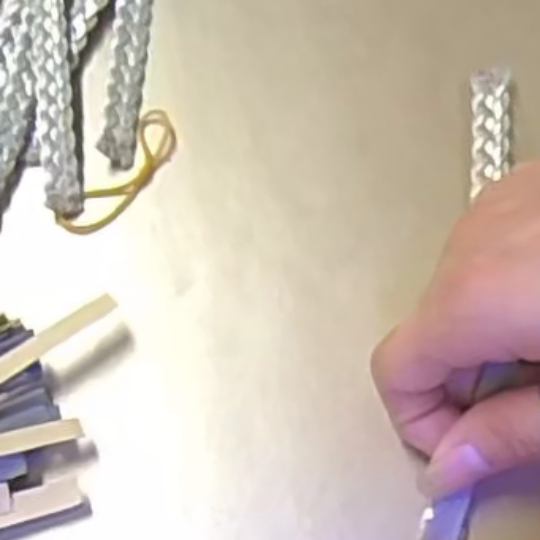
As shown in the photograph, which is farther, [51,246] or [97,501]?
[51,246]

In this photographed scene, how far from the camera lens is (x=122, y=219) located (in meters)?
0.339

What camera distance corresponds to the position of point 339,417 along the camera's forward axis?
12.19 inches

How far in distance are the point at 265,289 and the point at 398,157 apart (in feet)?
0.233

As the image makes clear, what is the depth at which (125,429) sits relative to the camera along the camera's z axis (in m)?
0.307

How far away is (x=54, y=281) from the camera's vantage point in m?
0.331

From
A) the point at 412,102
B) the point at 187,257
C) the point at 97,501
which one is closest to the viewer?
the point at 97,501

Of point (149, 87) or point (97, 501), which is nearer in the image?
point (97, 501)

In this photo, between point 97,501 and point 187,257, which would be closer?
point 97,501

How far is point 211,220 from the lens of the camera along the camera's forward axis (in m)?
0.339

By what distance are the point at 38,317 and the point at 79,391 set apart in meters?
0.030

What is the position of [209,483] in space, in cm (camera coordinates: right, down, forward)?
(-1.8, 6.3, 29.6)

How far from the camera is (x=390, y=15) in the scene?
1.274 ft

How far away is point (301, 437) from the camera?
30.5 centimetres

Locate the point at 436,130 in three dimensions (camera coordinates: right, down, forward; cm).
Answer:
(5.9, -5.0, 36.3)

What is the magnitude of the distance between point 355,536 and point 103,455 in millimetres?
79

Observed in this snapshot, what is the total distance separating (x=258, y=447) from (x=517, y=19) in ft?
0.635

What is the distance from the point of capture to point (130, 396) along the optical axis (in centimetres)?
31.2

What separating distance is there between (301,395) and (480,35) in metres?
0.159

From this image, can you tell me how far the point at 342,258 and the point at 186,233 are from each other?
0.173 ft

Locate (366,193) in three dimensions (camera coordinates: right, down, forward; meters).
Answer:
(0.033, -0.026, 0.348)

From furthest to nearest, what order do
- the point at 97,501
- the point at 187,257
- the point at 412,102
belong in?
1. the point at 412,102
2. the point at 187,257
3. the point at 97,501

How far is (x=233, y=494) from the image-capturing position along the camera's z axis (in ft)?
0.968
